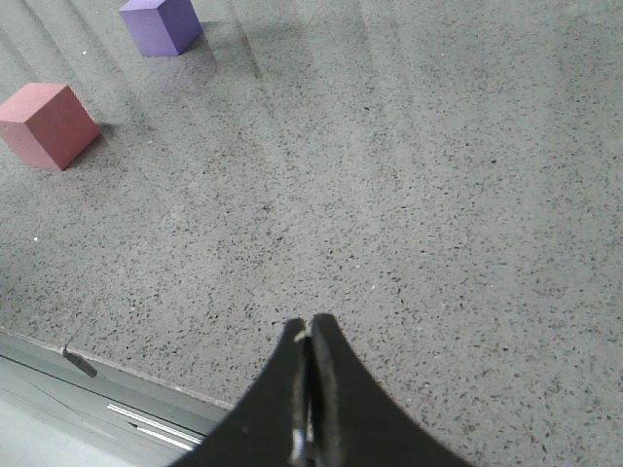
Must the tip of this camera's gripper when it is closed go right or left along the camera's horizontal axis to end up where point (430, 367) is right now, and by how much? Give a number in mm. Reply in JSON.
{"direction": "right", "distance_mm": 62}

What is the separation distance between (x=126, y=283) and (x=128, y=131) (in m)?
0.204

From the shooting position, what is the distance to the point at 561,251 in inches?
11.06

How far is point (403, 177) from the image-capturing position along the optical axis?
354mm

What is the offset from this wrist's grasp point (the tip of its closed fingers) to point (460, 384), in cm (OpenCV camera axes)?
(7.4, 5.0, 12.7)

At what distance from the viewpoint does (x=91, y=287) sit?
1.166 ft

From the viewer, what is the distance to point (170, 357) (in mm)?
297

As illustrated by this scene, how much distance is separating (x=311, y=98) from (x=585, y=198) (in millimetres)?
250

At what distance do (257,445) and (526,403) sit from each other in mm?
207

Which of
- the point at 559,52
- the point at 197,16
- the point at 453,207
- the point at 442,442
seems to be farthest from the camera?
the point at 197,16

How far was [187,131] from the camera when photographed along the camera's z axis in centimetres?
46.7

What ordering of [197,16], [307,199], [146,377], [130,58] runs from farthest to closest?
[197,16], [130,58], [307,199], [146,377]

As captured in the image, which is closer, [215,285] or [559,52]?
[215,285]

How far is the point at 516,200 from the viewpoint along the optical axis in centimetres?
31.4

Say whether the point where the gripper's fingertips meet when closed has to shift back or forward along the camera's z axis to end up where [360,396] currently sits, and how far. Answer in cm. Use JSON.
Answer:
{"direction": "back", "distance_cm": 3.8}

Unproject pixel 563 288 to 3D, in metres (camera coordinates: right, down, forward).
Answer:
(0.140, 0.036, 0.265)

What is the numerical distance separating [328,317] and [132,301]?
0.854 feet

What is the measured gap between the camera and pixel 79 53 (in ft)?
2.182

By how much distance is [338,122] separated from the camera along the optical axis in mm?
419

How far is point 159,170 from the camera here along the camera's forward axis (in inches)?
17.12

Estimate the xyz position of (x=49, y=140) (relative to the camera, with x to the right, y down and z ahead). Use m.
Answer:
(-0.244, -0.077, 0.455)

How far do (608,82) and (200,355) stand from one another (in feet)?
1.173

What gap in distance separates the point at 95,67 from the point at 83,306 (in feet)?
1.288

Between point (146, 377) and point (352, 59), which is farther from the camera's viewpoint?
point (352, 59)

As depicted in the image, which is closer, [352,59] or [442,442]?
[442,442]

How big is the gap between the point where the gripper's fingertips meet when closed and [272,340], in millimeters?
178

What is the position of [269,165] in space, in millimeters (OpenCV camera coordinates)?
(-33, -47, 401)
